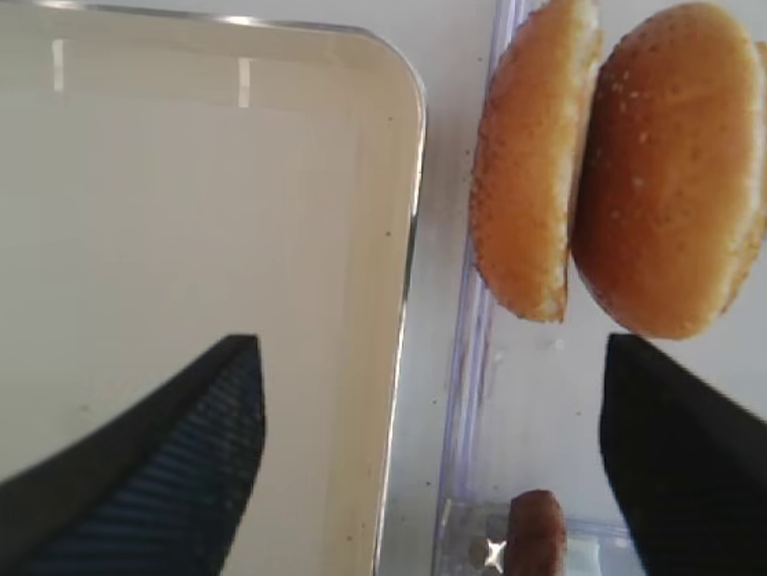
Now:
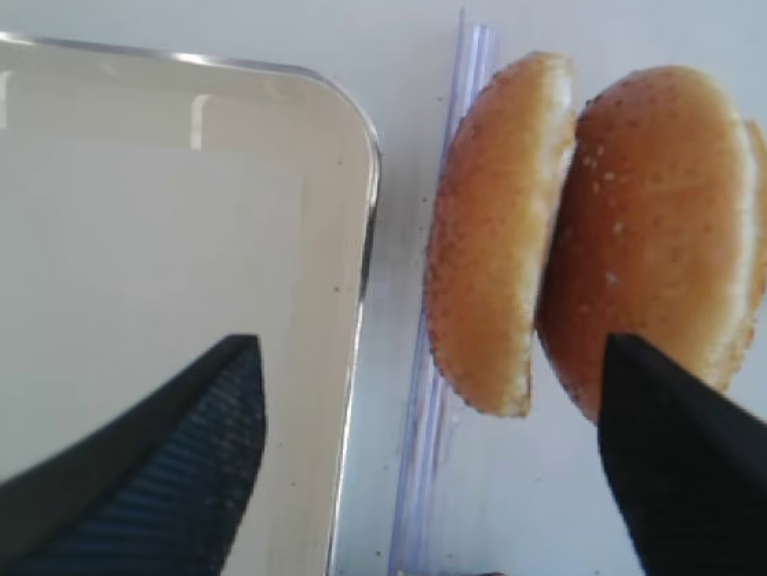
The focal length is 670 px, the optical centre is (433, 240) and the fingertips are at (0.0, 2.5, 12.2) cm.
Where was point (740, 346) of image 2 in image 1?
[756, 235]
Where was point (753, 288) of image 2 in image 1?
[766, 182]
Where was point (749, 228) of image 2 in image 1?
[760, 127]
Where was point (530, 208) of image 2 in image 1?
[563, 111]
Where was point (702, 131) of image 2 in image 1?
[716, 48]
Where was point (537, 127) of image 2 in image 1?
[568, 44]
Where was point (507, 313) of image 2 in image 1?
[544, 205]
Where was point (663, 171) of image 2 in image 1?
[681, 84]
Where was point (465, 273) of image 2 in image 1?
[506, 176]
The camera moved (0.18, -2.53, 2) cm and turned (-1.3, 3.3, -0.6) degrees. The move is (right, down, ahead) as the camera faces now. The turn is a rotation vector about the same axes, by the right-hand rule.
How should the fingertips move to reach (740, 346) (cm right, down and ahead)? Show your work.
Match in image 1: (756, 235)
Lens distortion: small
Without the rotation = (756, 235) rotated by (1.3, -3.3, 0.6) degrees = (710, 223)
Parallax in y = 223 − 346 = -123 px
Pixels from centre = 223 − 240 = -17 px
Depth = (focal length × move down − pixels from centre × move ahead) ÷ parallax = (670 × (-2.53) − (-17) × 2) ÷ (-123) = (-1695.1 − (-34)) ÷ (-123) = -1661.1 ÷ (-123) = 13.5 cm
Right of the camera = (x − centre x) × depth ÷ focal length = (740 − 433) × 13.5 ÷ 670 = 6.2 cm
Down from the camera = (y − centre y) × depth ÷ focal length = (346 − 240) × 13.5 ÷ 670 = 2.1 cm
From the fingertips = (right, down, depth) − fingertips = (6.2, 2.1, 13.5) − (0.0, 2.5, 12.2) = (6.2, -0.4, 1.3) cm
Is that point where the fingertips would close? no
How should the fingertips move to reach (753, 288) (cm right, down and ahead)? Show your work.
Match in image 1: (766, 182)
Lens distortion: small
Without the rotation = (766, 182) rotated by (1.3, -3.3, 0.6) degrees = (720, 172)
Parallax in y = 172 − 288 = -116 px
Pixels from centre = 172 − 240 = -68 px
Depth = (focal length × move down − pixels from centre × move ahead) ÷ parallax = (670 × (-2.53) − (-68) × 2) ÷ (-116) = (-1695.1 − (-136)) ÷ (-116) = -1559.1 ÷ (-116) = 13.4 cm
Right of the camera = (x − centre x) × depth ÷ focal length = (753 − 433) × 13.4 ÷ 670 = 6.4 cm
Down from the camera = (y − centre y) × depth ÷ focal length = (288 − 240) × 13.4 ÷ 670 = 1.0 cm
From the fingertips = (right, down, depth) − fingertips = (6.4, 1.0, 13.4) − (0.0, 2.5, 12.2) = (6.4, -1.5, 1.2) cm
Is that point where the fingertips would close? no
